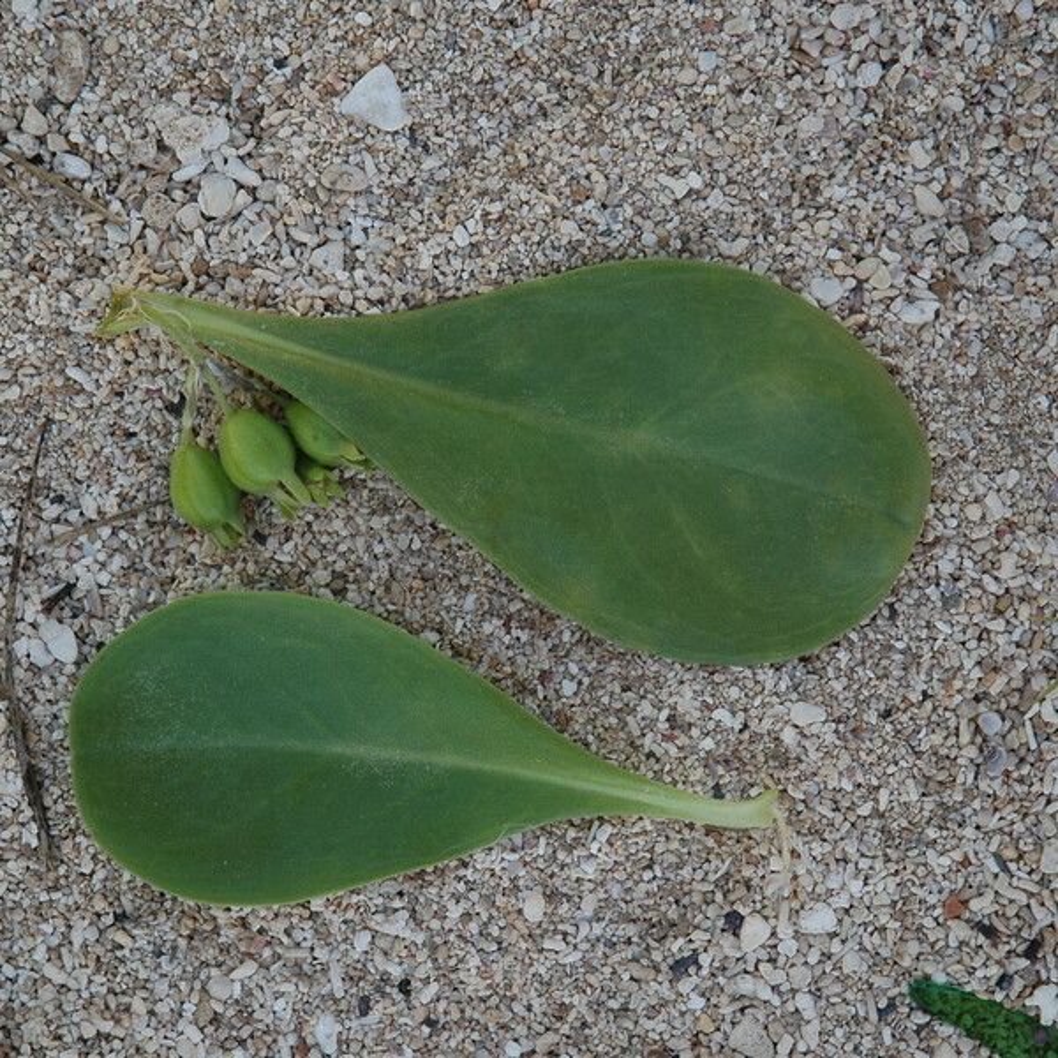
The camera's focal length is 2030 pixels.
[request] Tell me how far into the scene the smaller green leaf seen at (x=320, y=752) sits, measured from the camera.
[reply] 33.6 centimeters.
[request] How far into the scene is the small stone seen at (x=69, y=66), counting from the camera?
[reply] 34.4 centimeters.
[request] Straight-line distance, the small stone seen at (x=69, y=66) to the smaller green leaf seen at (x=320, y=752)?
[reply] 12.4 centimeters.
